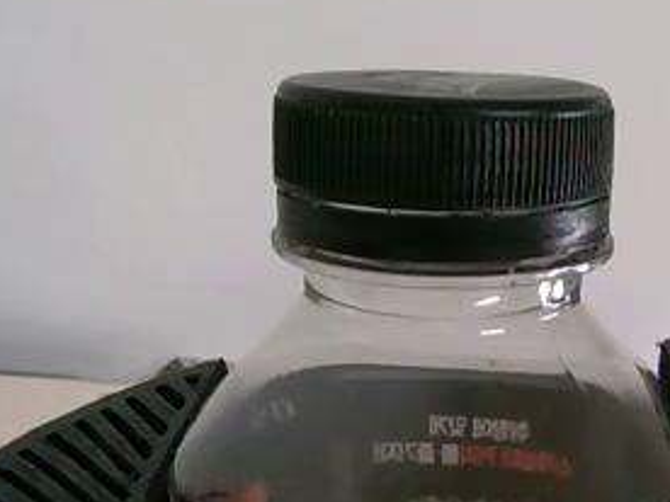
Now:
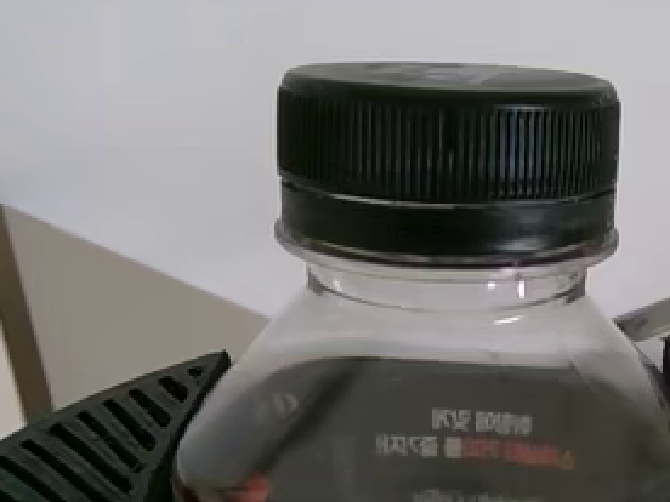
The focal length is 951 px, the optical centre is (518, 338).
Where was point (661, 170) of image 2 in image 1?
out of view
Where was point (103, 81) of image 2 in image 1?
[227, 218]
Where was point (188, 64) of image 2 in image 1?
hidden
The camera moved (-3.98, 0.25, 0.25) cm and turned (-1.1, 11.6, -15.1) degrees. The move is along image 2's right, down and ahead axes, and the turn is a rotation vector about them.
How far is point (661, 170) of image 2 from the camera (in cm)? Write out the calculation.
In image 1: out of view, so can't triangulate
Estimated depth: about 131.4 cm
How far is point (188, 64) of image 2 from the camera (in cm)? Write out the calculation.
In image 1: hidden, so can't triangulate
Estimated depth: about 75.6 cm
